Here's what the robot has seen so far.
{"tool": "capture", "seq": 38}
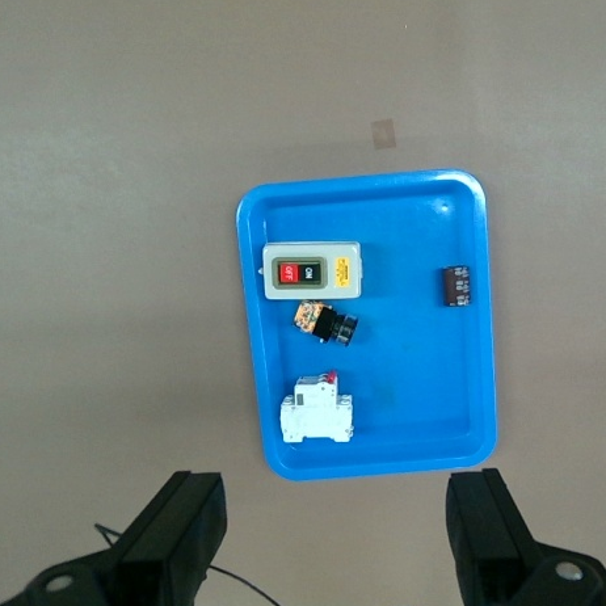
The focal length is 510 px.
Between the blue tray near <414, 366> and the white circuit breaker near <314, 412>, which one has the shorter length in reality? the white circuit breaker
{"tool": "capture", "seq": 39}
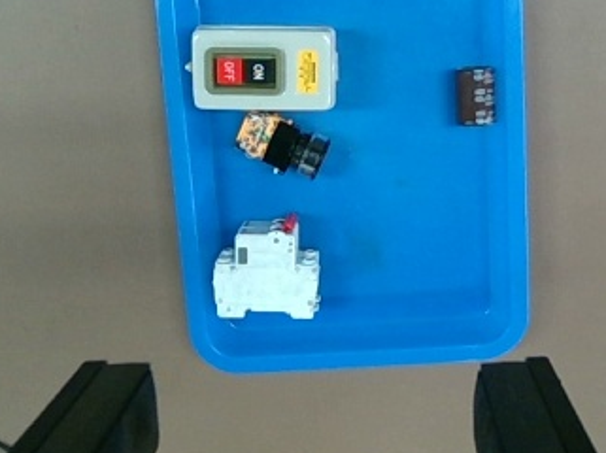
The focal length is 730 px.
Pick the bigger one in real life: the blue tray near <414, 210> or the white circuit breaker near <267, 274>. the blue tray
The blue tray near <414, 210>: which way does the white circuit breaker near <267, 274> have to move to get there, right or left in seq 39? right
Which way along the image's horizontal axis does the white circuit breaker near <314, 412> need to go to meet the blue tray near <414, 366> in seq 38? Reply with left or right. right
